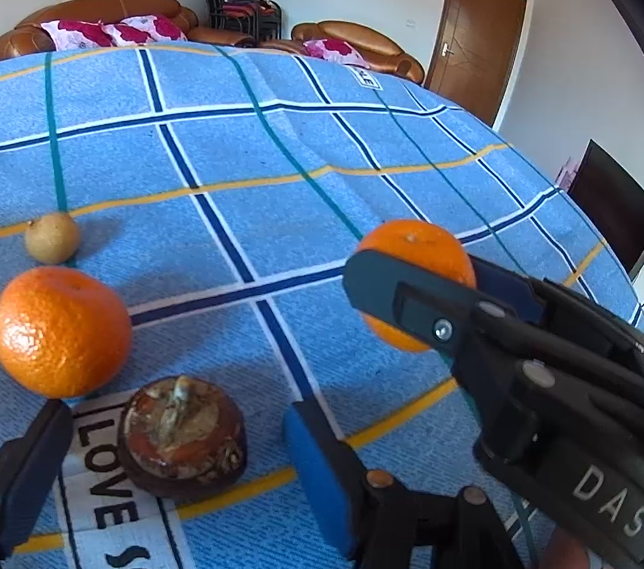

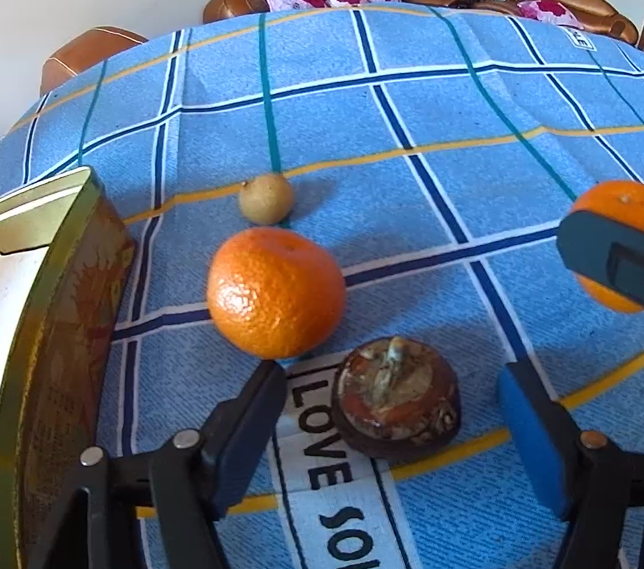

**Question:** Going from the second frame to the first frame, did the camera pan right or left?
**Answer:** right

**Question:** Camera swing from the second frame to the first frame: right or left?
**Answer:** right

